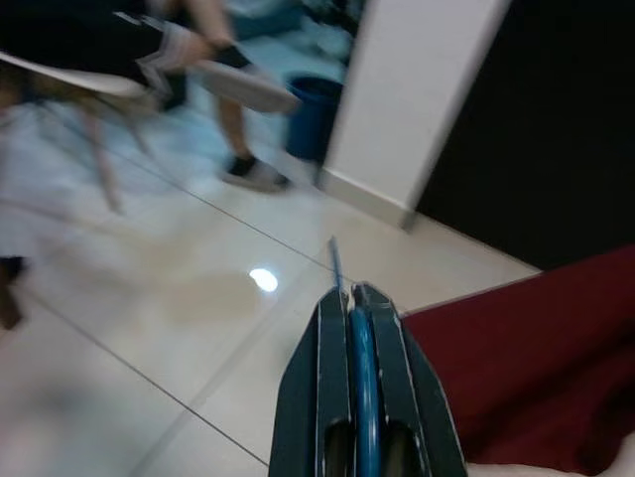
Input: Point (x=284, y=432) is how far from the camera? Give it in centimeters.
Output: Its depth is about 7.0 cm.
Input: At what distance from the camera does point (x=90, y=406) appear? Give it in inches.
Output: Estimated at 32.3 in.
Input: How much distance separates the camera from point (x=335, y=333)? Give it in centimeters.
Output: I'd estimate 8.6 cm.
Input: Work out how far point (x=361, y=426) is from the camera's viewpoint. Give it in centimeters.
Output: 6.8 cm.
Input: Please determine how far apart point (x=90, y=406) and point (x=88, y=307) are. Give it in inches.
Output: About 9.3 in apart.
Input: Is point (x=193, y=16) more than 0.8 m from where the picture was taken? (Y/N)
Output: Y
